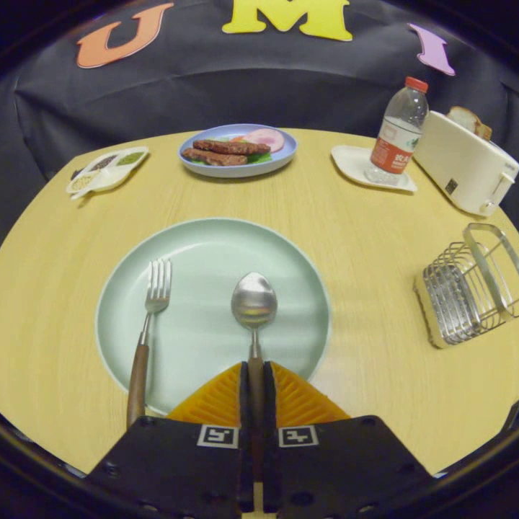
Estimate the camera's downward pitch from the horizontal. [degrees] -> 58
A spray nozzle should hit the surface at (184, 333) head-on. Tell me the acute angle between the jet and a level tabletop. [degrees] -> 88
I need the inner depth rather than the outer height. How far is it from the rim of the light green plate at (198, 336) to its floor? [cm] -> 2.4
